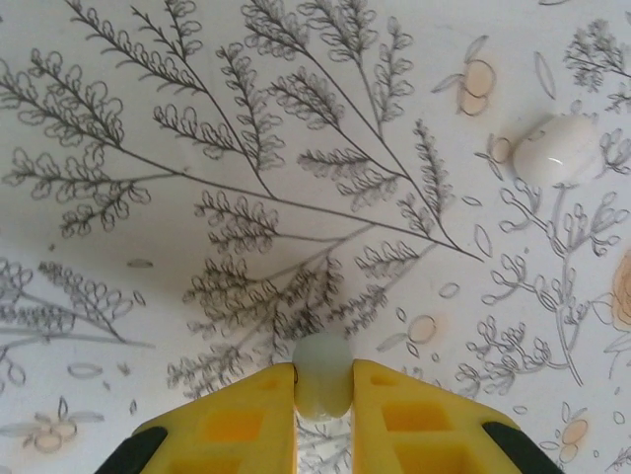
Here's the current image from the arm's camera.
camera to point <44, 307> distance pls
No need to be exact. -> 8 centimetres or so.
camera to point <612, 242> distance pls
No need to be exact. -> 13 centimetres or so.
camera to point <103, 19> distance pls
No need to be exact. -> 7 centimetres or so.
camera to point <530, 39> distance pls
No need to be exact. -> 10 centimetres or so.
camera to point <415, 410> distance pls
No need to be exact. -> 7 centimetres or so.
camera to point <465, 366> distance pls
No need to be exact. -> 12 centimetres or so.
